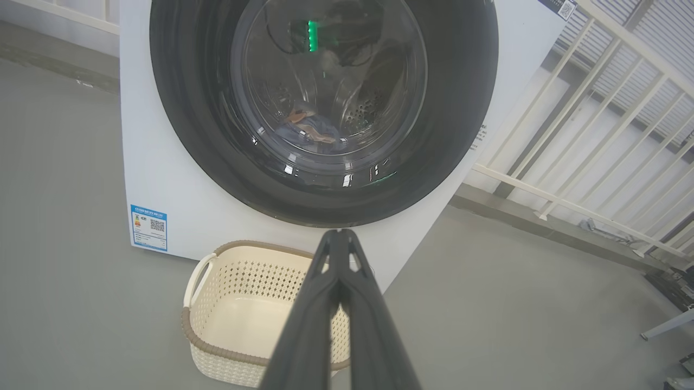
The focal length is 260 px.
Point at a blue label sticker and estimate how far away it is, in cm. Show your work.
Position in the image: (148, 228)
Endpoints: (132, 228), (167, 227)
Span in pixels = √((167 - 132)² + (228 - 227)²) = 35 px
Physical span ≈ 6.9 cm
Depth = focal length × physical span / span in pixels = 260 × 6.9 / 35 = 51.3 cm
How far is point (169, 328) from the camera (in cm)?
43.4
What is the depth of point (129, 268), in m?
0.492
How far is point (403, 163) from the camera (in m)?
0.434
